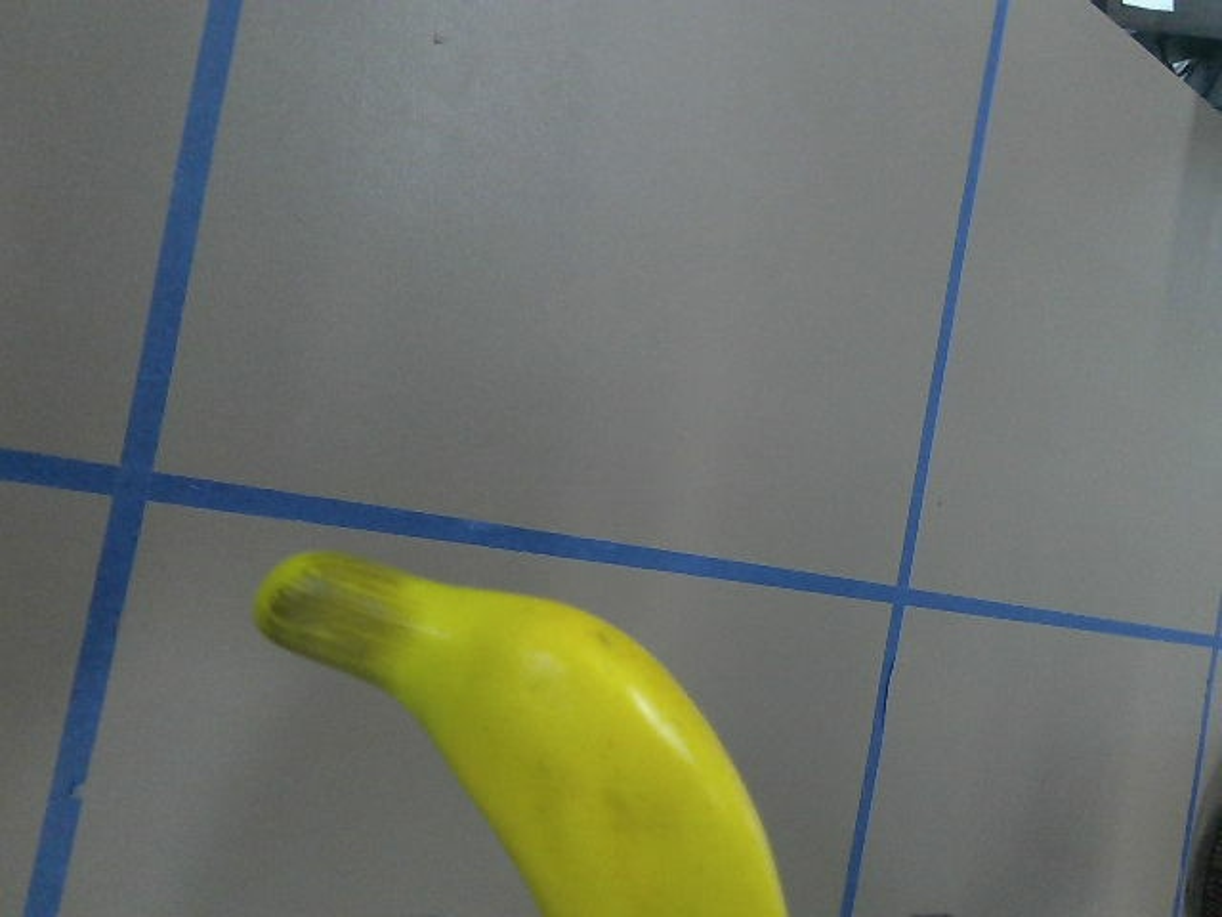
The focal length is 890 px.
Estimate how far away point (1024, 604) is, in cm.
57.4
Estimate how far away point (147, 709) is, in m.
0.304
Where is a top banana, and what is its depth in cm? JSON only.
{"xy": [596, 768], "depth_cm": 13.9}
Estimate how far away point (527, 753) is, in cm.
14.2
